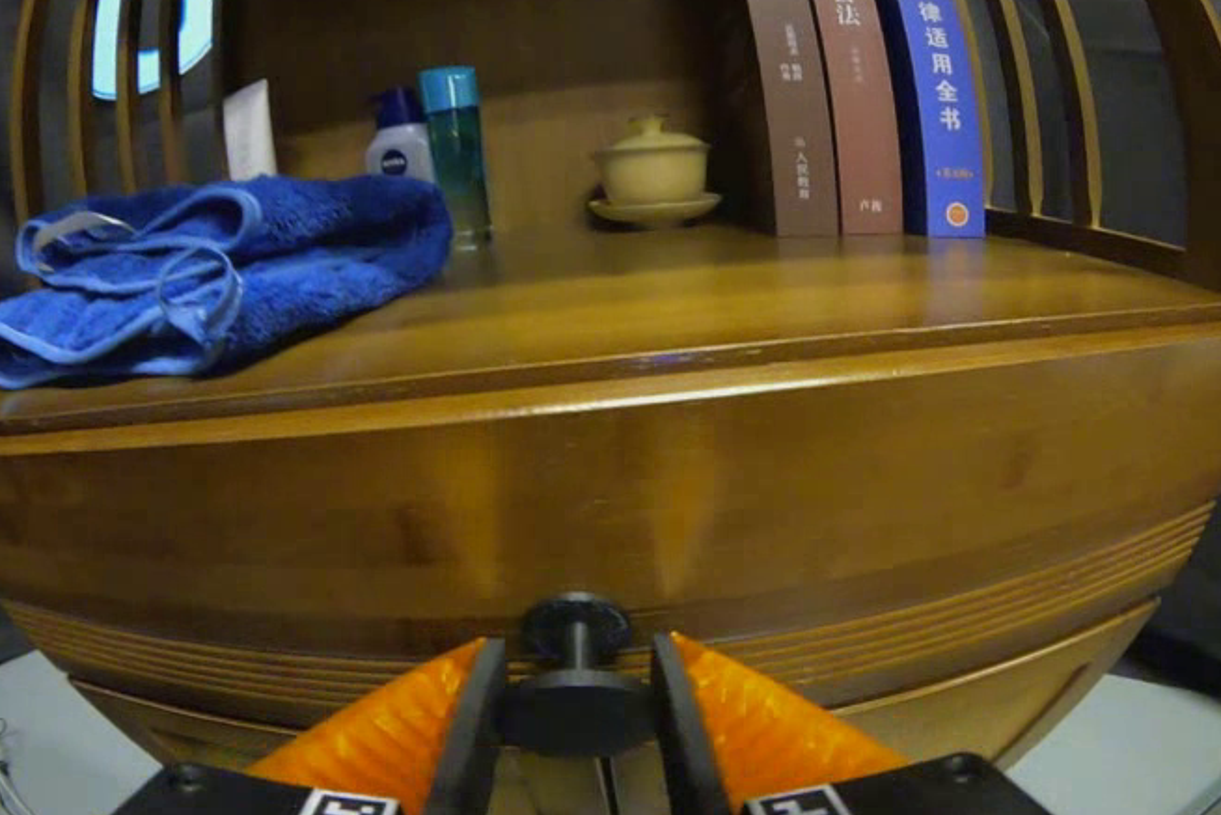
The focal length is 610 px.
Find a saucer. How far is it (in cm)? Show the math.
Location: (655, 215)
Endpoints: (597, 214), (715, 208)
Size in pixels = sqrt((715 - 597)^2 + (214 - 208)^2) = 118 px
Real size: about 7.6 cm
Depth = focal length * real size / size in pixels = 610 * 7.6 / 118 = 39.3 cm
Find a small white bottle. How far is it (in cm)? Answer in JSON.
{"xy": [397, 142], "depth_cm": 37.8}
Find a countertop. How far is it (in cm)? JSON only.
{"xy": [787, 293], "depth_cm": 17.7}
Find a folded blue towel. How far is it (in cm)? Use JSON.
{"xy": [211, 273], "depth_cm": 16.8}
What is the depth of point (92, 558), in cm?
13.9
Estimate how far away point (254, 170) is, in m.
0.363
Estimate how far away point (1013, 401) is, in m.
0.119
